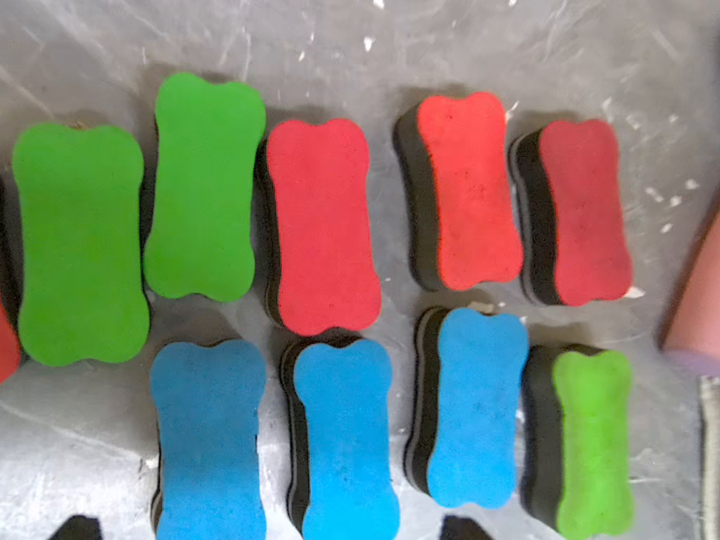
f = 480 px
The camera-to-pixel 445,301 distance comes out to 216 mm.
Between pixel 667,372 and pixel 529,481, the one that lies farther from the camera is pixel 667,372.
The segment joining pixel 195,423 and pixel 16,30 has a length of 144 mm.
